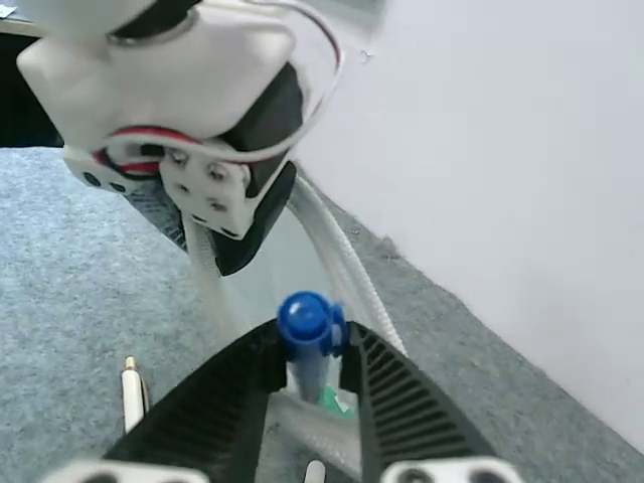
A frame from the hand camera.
### Tell me how far into the scene the blue-capped stick at (306, 316) sits, measured from the camera. Measure in centimetres. A rough figure will do.
Roughly 12 cm.

### Can you measure the spot at (587, 362) to the blue-capped stick at (306, 316), in centimetres? A rough figure will do.
About 36 cm, straight-line.

### Quick sanity check: the spot at (512, 205) more than 20 cm out from the camera?
Yes.

### What's the camera depth reading for the spot at (308, 282), in centimetres? A rough figure will do.
44 cm from the camera.

### Do you think the spot at (44, 267) or the spot at (154, 51) is closer to the camera?
It looks like the spot at (154, 51) is nearer.

### Who is nearer to the camera, the spot at (172, 354) or the spot at (587, 362)?
The spot at (172, 354) is in front.

### Estimate the real-world distance between the spot at (172, 354) and the spot at (440, 195). Measure in centimetres. A rough figure will do.
I'd say 30 cm.

